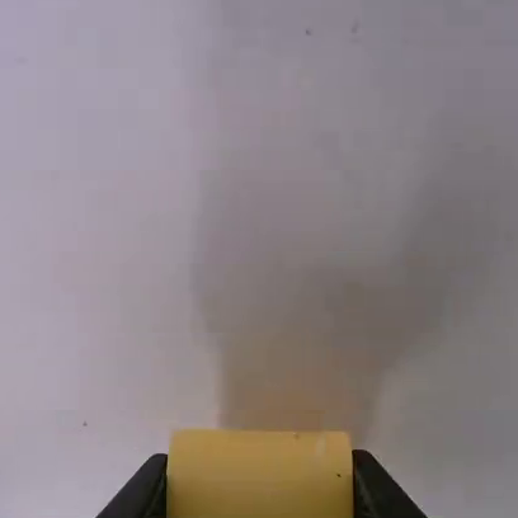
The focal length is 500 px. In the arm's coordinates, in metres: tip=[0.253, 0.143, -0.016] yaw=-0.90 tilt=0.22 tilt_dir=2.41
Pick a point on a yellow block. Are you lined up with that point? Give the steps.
Yellow block: at (260, 502)
Where the gripper would land: (265, 480)
Gap right in the picture: about 0.002 m
Gap up in the picture: about 0.006 m, ignoring height (the point only appears below the landing spot because of the viewpoint)
Picture right, in the arm's axes = (cos(yaw), sin(yaw)) = (cos(-0.90), sin(-0.90)) = (0.622, -0.783)
Picture up, in the arm's axes = (-sin(yaw), cos(yaw)) = (0.783, 0.622)
Move = gap right * picture right + gap up * picture up = 0.002 * (0.622, -0.783) + 0.006 * (0.783, 0.622) = (0.006, 0.002) m
New position = tip + move = (0.253, 0.143) + (0.006, 0.002) = (0.259, 0.145) m
Distance to move = sqrt(0.006^2 + 0.002^2) = 0.006 m
Lined up (within 0.02 m)? 0.006 < 0.02, so yes
